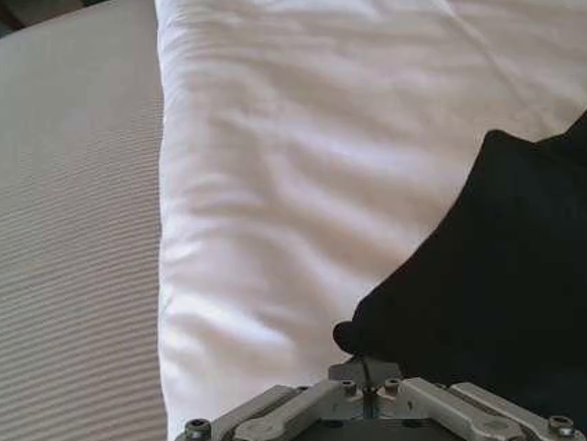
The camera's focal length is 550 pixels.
Which is the closer of the two, the spot at (224,130) or the spot at (7,173)?
the spot at (224,130)
Give the 3D distance separating the spot at (7,173) and the spot at (40,210).
0.140 metres
Along the viewing direction, how far away is the spot at (40,210)?
0.778 metres
Relative to the camera, is the spot at (13,429) nearer than the spot at (62,173)? Reply YES or NO.
YES
Which of these is closer to the viewer: the spot at (520,248) or the spot at (203,116)?
the spot at (520,248)
